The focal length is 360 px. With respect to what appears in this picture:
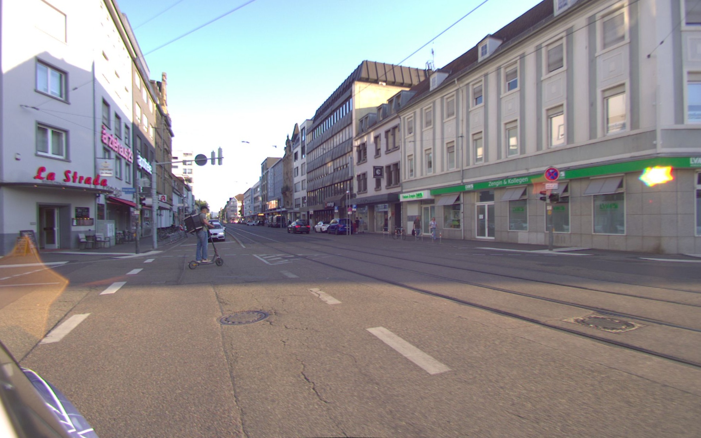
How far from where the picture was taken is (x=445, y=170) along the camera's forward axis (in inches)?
1078

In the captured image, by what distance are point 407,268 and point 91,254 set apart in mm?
16055

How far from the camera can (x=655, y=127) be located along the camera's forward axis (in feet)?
47.1

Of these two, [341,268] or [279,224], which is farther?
[279,224]

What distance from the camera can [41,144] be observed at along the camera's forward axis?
18.9 m

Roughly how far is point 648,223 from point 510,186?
7317 millimetres

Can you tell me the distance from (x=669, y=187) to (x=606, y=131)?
349 cm

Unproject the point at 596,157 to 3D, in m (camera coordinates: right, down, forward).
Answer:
(11.46, -2.65, 16.60)

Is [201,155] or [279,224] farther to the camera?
[279,224]

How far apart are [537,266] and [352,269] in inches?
203

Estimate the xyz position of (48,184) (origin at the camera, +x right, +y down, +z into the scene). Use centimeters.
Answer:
(-1367, -149, 1676)

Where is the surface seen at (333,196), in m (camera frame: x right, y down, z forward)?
(-1.59, -3.03, 52.49)

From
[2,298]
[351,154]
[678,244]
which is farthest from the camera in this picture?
[351,154]

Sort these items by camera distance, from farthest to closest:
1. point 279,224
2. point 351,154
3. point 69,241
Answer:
point 279,224 → point 351,154 → point 69,241

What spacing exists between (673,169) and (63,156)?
93.9ft

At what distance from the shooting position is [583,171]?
16.6 meters

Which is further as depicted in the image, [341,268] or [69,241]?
[69,241]

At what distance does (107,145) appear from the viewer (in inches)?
963

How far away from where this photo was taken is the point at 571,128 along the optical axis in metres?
17.8

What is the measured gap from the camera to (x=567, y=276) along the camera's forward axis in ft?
27.0

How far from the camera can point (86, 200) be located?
21.0m

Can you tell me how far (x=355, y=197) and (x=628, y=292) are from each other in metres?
36.8

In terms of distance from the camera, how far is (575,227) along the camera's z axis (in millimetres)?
17558
